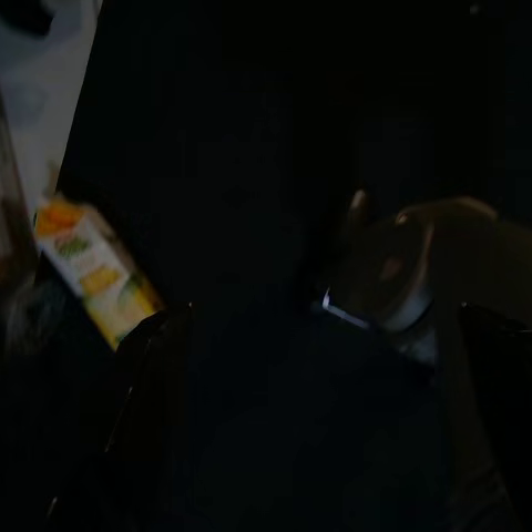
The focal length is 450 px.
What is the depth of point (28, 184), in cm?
55.2
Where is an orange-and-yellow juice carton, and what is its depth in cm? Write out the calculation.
Pixel: (93, 273)
Edge pixels: (68, 283), (121, 247)
Apparent span = sqrt((121 - 68)**2 + (283 - 247)**2) = 64 px
True span ~ 7.5 cm
Depth = focal length * true span / apparent span = 450 * 7.5 / 64 = 52.7 cm
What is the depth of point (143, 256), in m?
0.579
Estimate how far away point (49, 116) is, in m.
0.556
